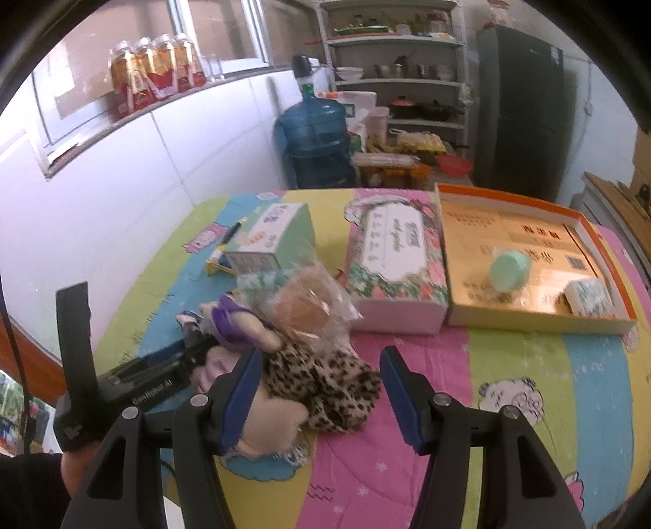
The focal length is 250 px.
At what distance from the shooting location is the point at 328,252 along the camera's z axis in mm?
313

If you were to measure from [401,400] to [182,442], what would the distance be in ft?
0.249

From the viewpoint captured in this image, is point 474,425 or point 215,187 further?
point 215,187

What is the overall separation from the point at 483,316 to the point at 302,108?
935 millimetres

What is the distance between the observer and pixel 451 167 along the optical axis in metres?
0.964

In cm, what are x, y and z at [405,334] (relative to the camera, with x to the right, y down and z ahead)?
(7.7, 4.6, 22.0)

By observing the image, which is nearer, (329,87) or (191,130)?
(191,130)

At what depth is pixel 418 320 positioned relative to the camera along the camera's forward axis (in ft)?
0.647

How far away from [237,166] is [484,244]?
2.223 feet

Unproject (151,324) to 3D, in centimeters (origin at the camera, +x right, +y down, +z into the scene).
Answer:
(-24.0, 5.7, 29.0)

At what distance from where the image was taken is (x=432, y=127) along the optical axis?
1.574 metres

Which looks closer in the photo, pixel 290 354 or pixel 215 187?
pixel 290 354

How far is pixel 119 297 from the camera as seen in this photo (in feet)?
1.139

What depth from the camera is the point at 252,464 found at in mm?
165

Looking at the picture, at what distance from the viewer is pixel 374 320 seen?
21.0 cm

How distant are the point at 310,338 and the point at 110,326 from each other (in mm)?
379

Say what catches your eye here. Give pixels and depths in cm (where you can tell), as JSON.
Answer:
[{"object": "orange tray", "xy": [529, 228], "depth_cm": 27.7}, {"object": "small pack", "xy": [590, 299]}, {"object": "floral tissue box", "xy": [395, 261], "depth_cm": 20.3}, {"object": "green-and-white box", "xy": [273, 240], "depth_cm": 23.8}, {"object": "purple bow", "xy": [228, 323], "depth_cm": 16.1}, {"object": "pink plush", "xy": [269, 423], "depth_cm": 15.7}]

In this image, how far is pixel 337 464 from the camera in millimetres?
158
